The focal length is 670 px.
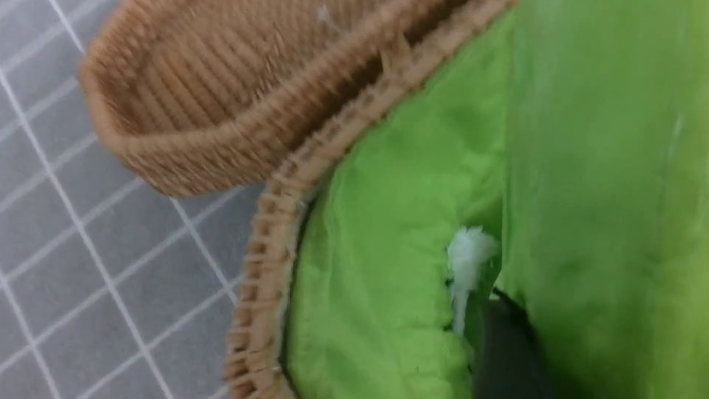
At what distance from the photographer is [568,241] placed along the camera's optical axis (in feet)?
0.283

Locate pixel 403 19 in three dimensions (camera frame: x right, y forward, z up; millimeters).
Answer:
(17, 232, 63)

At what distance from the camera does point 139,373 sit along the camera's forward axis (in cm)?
32.2

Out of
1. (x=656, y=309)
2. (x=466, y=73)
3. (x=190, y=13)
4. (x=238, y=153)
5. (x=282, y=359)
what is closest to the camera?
(x=656, y=309)

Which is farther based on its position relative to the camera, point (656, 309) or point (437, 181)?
point (437, 181)

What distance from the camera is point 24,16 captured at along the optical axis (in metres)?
0.413

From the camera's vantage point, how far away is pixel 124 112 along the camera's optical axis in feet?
0.991

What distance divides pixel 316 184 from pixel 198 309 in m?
0.152

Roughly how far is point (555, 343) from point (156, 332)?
268mm

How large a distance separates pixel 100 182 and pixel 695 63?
1.106ft

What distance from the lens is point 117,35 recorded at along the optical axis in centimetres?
33.0

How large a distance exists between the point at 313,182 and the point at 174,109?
5.80 inches

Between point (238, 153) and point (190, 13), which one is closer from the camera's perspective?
point (238, 153)

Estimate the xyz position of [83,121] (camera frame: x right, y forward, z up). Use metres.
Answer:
(-0.148, 0.376, 0.043)

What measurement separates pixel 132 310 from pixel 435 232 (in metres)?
0.165

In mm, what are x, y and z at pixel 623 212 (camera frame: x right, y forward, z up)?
(32, 78, -2)

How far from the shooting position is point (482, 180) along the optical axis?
26.0cm

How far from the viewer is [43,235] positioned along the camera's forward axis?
35.9 cm

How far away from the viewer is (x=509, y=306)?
109mm

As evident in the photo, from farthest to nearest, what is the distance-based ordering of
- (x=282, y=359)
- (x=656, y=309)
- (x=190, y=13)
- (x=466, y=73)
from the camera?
(x=190, y=13) > (x=466, y=73) > (x=282, y=359) > (x=656, y=309)

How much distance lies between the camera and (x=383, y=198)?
8.69 inches

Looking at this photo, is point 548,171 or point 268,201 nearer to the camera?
point 548,171

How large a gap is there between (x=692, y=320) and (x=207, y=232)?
28.3 cm
